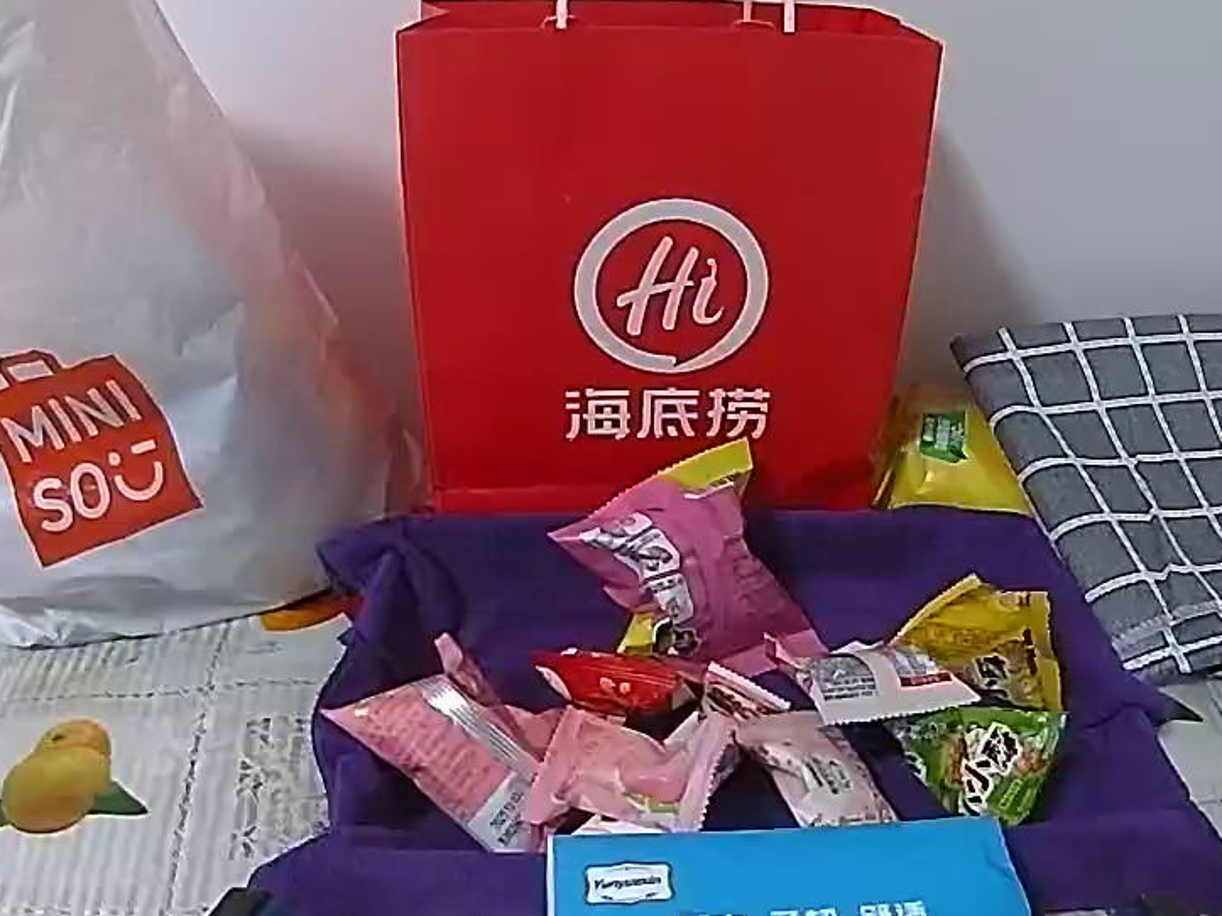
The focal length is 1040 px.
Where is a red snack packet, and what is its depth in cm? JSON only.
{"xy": [668, 550], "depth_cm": 43.2}
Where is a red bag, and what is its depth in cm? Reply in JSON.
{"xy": [658, 207], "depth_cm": 41.0}
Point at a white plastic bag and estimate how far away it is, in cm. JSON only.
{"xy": [66, 328], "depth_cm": 34.5}
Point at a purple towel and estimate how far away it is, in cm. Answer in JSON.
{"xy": [396, 871], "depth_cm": 34.0}
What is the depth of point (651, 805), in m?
0.352
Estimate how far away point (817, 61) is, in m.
0.380
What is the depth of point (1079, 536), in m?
0.502
